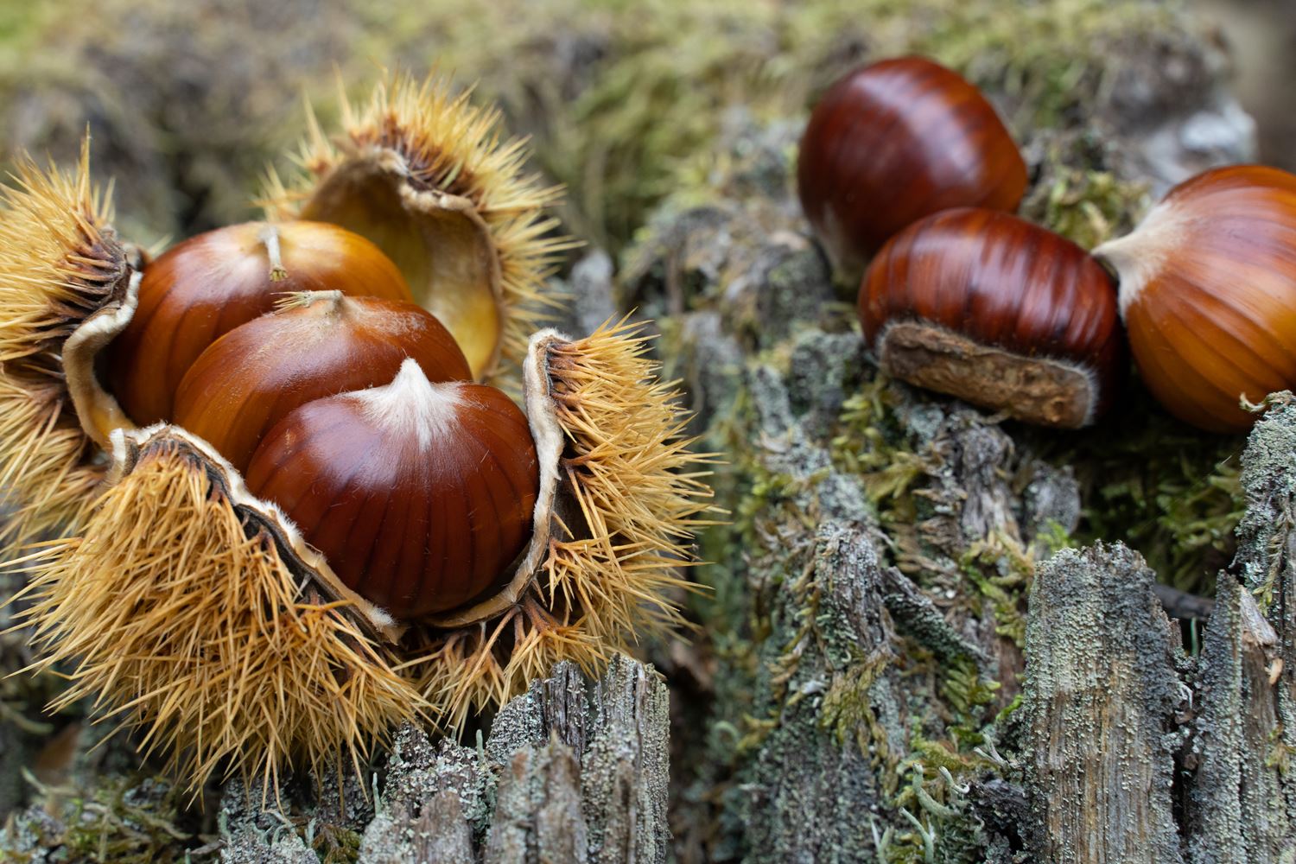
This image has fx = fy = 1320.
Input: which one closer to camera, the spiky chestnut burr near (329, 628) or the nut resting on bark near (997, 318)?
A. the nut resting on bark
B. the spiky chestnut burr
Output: B
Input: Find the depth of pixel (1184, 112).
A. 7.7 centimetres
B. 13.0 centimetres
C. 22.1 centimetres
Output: C
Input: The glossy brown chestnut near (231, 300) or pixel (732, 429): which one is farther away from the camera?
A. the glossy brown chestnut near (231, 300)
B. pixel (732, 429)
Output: B
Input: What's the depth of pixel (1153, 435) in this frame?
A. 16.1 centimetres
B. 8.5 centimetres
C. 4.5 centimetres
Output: A
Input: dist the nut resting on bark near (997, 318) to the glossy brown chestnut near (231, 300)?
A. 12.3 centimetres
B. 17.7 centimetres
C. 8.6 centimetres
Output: C
